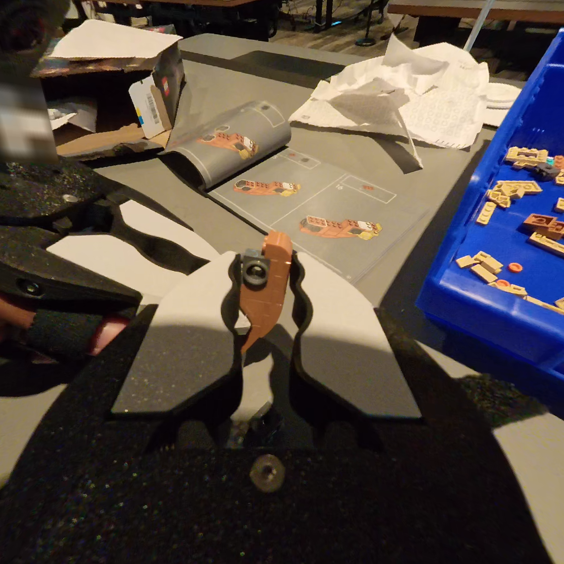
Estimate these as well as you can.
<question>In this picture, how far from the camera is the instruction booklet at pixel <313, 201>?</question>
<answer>28.3cm, roughly.</answer>
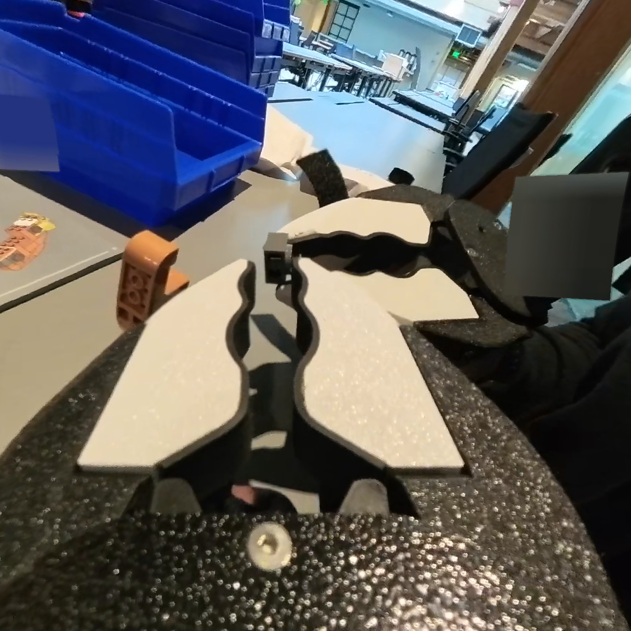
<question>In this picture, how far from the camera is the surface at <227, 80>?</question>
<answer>40.2cm, roughly.</answer>
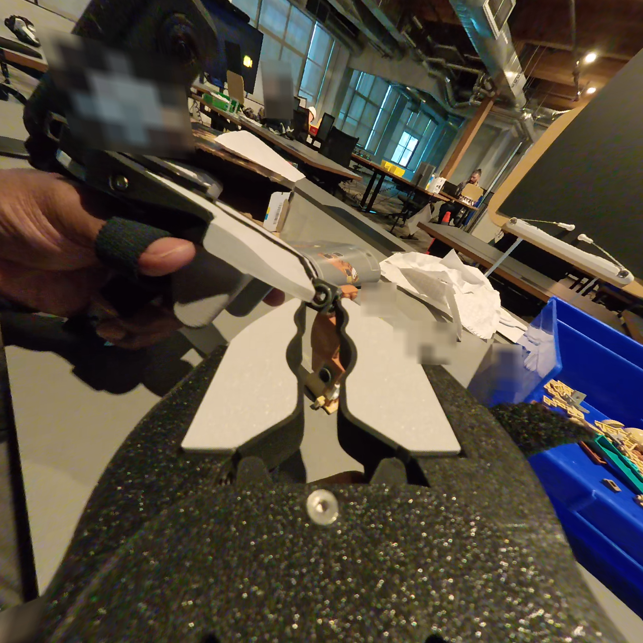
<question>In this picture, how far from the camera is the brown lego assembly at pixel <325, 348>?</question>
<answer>20.2cm, roughly.</answer>
